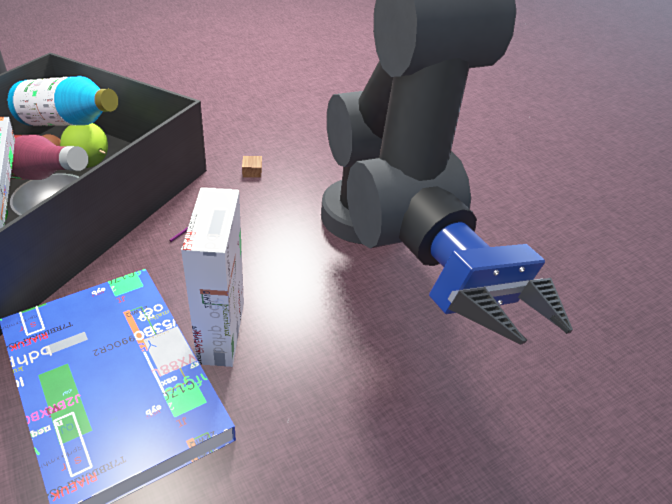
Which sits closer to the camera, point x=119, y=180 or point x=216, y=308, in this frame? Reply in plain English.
Of point x=119, y=180 and point x=216, y=308, the one in front from the camera's view is point x=216, y=308.
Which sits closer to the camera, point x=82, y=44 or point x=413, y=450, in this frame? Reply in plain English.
Of point x=82, y=44 and point x=413, y=450, the one in front from the camera's view is point x=413, y=450.
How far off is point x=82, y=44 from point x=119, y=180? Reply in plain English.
In the real scene, point x=119, y=180 and point x=82, y=44 are separated by 0.672 meters, point to point.
